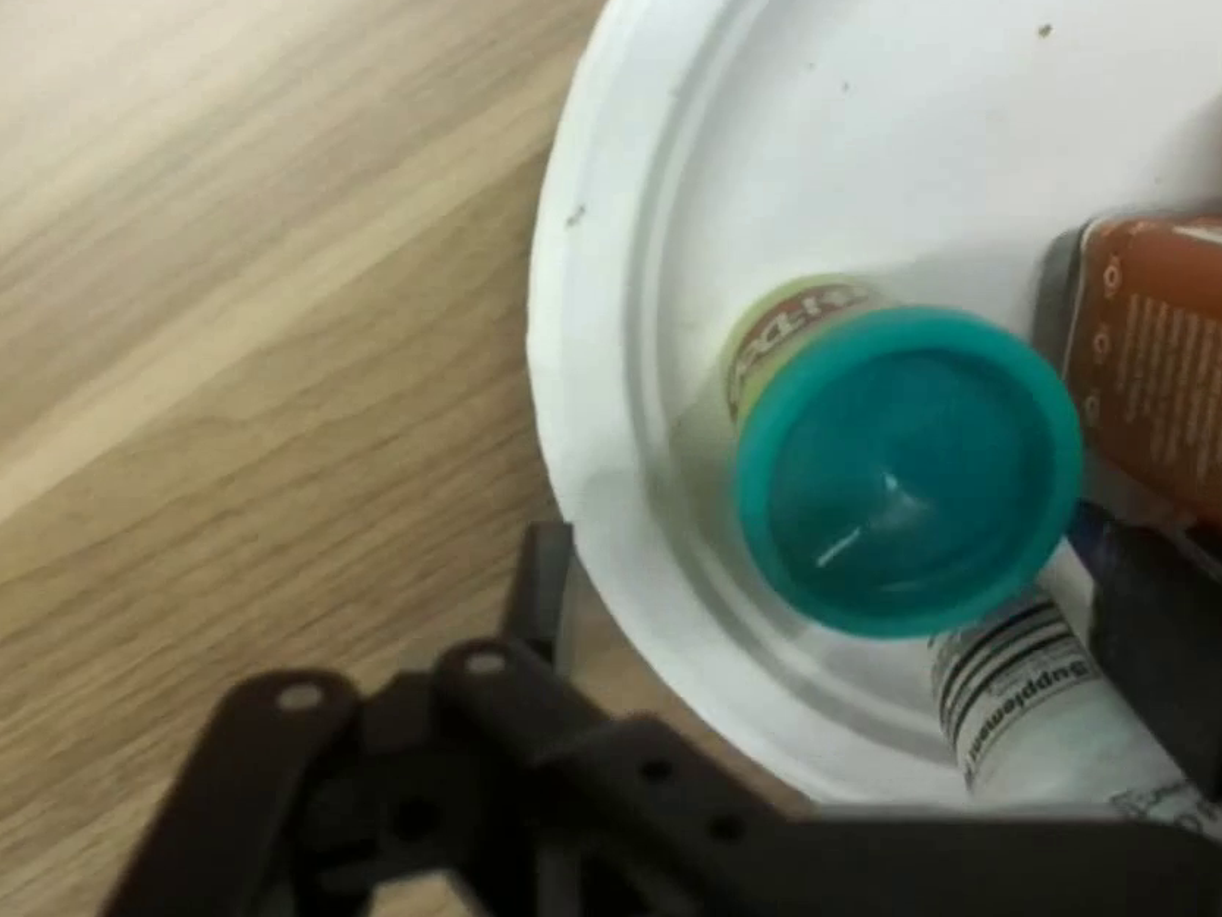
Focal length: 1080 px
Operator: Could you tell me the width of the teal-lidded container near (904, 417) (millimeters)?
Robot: About 48mm
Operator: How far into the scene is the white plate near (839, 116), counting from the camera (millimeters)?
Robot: About 188mm
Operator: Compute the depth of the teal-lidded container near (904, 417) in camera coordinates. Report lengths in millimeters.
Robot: About 156mm
